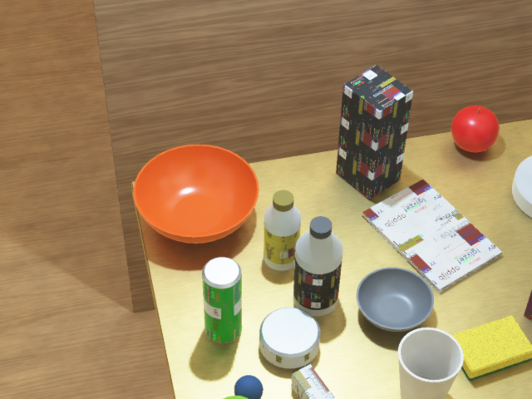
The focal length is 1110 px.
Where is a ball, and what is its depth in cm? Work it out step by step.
Pixel: (248, 387)
Opposite edges: (233, 386), (263, 386)
Size in the image = 263 − 233 = 30 px
Physical size ≈ 3.9 cm
Depth = focal length × physical size / size in the image = 1110 × 3.9 / 30 = 144.3 cm
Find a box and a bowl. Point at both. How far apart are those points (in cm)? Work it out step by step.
Box: pixel (373, 131), depth ≈ 164.7 cm
Bowl: pixel (395, 298), depth ≈ 162.0 cm
Gap in the image plane ≈ 24.6 cm
Depth gap = 164.7 − 162.0 = 2.7 cm
Straight-line distance = √(gap in the image plane² + depth gap²) = √(24.6² + 2.7²) = 24.7 cm
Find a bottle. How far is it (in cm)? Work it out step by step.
Pixel: (317, 268)
Opposite edges: (294, 264), (341, 268)
Size in the image = √((341 − 294)² + (268 − 264)²) = 47 px
Physical size ≈ 6.4 cm
Depth = focal length × physical size / size in the image = 1110 × 6.4 / 47 = 151.1 cm
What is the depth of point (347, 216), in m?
1.730
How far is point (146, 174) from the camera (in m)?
1.719
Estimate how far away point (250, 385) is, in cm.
147.8
